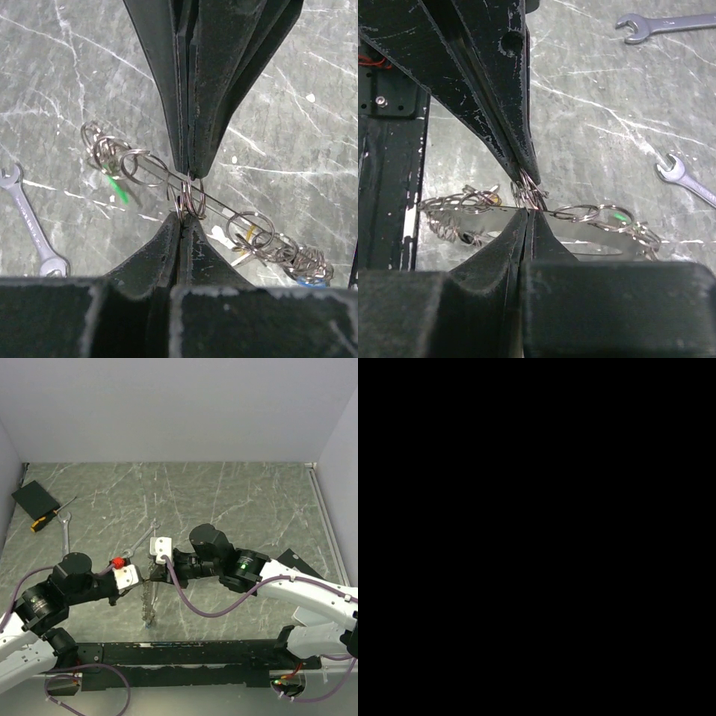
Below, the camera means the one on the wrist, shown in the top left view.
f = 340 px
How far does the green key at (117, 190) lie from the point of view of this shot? 377 millimetres
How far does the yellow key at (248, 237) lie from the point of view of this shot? 325 millimetres
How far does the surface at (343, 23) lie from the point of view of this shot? 372 millimetres
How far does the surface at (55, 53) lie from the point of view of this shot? 479 millimetres
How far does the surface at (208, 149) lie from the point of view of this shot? 124 millimetres
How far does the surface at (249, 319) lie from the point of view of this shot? 31 millimetres
